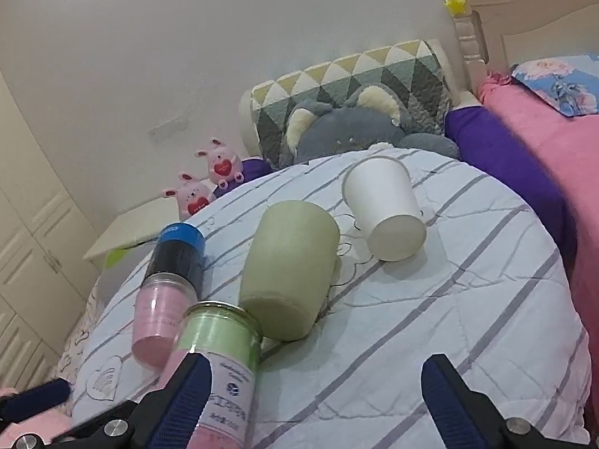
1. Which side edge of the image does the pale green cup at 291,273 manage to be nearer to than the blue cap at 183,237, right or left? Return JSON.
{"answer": "right"}
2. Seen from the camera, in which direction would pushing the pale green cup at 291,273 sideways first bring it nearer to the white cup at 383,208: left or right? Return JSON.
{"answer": "right"}
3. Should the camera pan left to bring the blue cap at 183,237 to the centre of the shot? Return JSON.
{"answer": "yes"}
